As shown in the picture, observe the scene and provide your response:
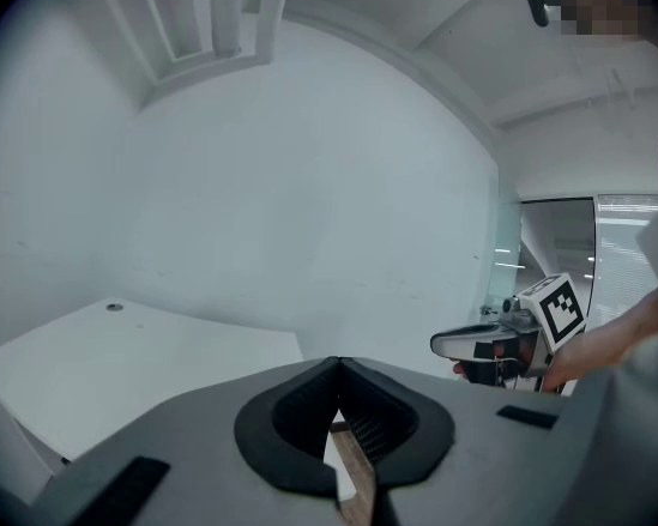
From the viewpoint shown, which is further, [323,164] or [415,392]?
[323,164]

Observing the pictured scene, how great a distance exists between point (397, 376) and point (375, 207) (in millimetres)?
913

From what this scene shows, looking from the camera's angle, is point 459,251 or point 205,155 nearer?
point 205,155

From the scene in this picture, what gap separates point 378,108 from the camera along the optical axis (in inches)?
33.95

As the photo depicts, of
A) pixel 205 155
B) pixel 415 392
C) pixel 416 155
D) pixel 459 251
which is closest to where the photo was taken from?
pixel 415 392

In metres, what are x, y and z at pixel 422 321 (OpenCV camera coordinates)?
(0.622, 0.391, 1.083)

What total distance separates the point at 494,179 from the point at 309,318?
2204 mm

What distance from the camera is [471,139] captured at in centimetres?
121.4

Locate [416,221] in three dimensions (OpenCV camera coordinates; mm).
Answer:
(520, -254, 1000)

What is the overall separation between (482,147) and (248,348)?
2408mm

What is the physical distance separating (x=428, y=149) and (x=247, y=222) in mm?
1206

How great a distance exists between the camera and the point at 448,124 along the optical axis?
109.2 cm

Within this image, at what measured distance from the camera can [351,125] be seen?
817 mm

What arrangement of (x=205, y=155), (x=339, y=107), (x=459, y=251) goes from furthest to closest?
(x=459, y=251)
(x=339, y=107)
(x=205, y=155)

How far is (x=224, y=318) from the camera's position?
69.0 centimetres

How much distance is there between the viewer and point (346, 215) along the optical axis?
84.7 centimetres

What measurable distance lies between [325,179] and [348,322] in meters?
0.711

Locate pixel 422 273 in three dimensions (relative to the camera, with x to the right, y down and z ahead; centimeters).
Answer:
(58.3, 6.5, 104.7)

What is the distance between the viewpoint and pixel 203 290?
65.5cm

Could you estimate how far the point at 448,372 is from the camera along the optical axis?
4.235ft

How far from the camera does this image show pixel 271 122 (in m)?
0.687

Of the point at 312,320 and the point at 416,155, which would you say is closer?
the point at 312,320

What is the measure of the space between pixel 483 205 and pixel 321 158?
4.968 feet
